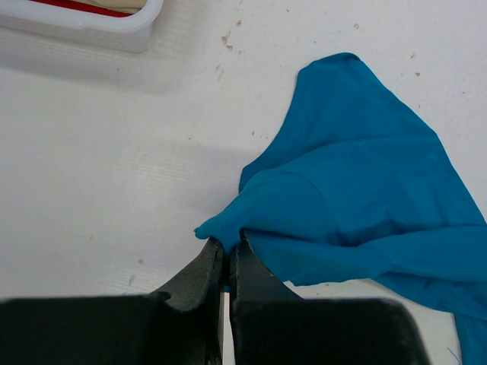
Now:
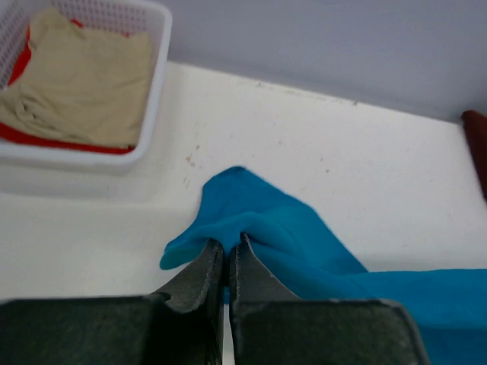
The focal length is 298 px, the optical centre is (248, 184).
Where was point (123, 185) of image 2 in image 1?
[137, 69]
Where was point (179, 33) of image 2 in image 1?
out of view
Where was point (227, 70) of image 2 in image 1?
out of view
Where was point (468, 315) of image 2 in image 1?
out of view
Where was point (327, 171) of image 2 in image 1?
[419, 74]
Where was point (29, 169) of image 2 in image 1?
[20, 37]
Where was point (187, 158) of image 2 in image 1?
[223, 37]
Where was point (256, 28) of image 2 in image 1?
out of view
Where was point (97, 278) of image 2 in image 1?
[104, 183]
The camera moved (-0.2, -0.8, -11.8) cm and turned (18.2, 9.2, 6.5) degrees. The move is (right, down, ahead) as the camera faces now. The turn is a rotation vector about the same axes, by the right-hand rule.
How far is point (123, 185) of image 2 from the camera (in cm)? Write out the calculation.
In image 1: (137, 69)
Lens distortion: small
Corrected for the turn = (137, 69) rotated by (-18.2, -9.2, -6.5) degrees = (80, 180)
Parallax in x = 80 - 123 = -43 px
Pixels from centre = 80 - 248 = -168 px
Depth = (focal length · move right - pixels from centre · move ahead) / parallax = (298 · (-0.2) - (-168) · (-11.8)) / (-43) = (-59.6 - 1982.4) / (-43) = -2042 / (-43) = 47.5 cm
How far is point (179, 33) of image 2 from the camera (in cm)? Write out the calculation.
In image 1: out of view, so can't triangulate
Estimated depth ≈ 58.4 cm
